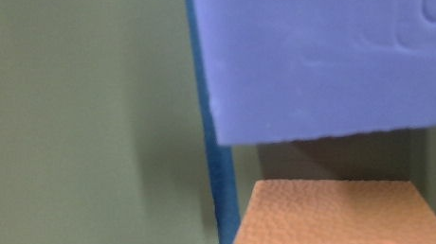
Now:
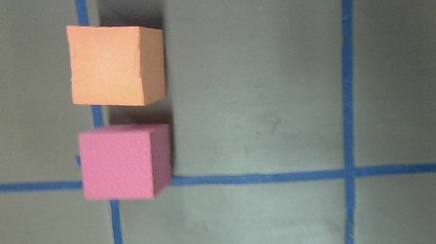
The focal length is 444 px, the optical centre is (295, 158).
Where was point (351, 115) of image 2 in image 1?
out of view
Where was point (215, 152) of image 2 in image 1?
out of view
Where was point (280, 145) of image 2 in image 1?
out of view
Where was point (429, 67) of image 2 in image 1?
out of view
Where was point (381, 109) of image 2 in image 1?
out of view
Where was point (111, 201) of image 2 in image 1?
out of view
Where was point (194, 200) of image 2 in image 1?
out of view
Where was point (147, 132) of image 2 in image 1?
out of view
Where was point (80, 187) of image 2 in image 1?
out of view
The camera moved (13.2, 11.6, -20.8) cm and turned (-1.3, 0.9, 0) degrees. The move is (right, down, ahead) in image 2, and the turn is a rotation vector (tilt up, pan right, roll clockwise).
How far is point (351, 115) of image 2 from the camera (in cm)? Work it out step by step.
Match in image 1: out of view, so can't triangulate
Depth by eye ≈ 39.7 cm
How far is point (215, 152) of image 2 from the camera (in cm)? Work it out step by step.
Match in image 1: out of view, so can't triangulate
Depth by eye ≈ 40.8 cm
